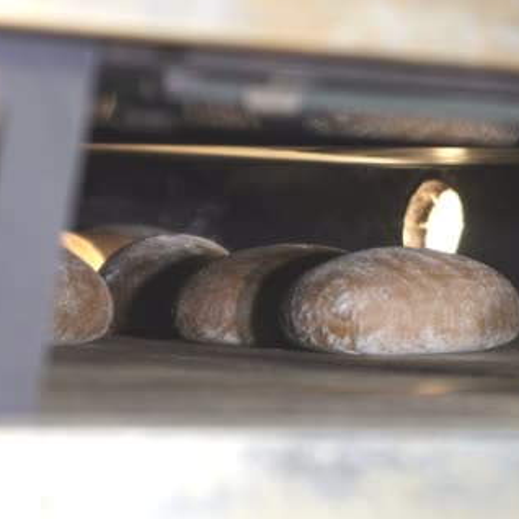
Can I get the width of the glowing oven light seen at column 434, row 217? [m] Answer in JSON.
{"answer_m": 0.09}
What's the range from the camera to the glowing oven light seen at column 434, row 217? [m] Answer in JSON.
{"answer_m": 2.60}
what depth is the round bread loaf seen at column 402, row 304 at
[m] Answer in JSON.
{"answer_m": 2.05}
